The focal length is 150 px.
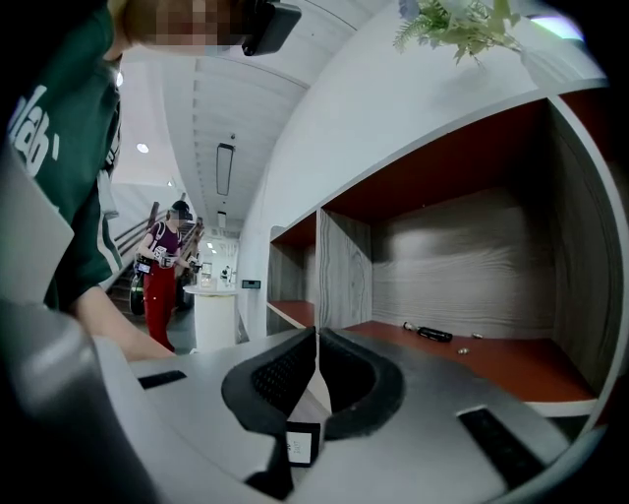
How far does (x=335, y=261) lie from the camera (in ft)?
0.911

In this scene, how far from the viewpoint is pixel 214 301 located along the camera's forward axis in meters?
0.969

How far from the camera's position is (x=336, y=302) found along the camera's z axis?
0.264 m

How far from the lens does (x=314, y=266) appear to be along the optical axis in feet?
1.695

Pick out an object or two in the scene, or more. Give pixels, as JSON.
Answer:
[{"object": "plant", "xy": [453, 24]}]

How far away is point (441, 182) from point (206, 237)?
561.5 cm

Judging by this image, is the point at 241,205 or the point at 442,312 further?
the point at 241,205

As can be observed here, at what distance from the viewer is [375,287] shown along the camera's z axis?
0.987 ft

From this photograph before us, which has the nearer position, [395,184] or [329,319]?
[395,184]

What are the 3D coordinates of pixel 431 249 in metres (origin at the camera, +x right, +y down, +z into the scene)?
(0.194, -0.007, 0.214)

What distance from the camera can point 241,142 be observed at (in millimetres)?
1735

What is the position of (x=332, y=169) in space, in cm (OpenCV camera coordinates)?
(5.9, -30.8, 50.1)

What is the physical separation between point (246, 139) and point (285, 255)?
2.185 m

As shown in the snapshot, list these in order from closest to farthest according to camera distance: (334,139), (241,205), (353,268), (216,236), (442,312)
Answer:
(442,312) → (353,268) → (334,139) → (241,205) → (216,236)

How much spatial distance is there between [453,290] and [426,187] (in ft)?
0.538

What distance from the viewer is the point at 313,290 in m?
0.496

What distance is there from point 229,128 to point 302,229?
2.252 metres

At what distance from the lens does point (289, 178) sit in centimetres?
92.8
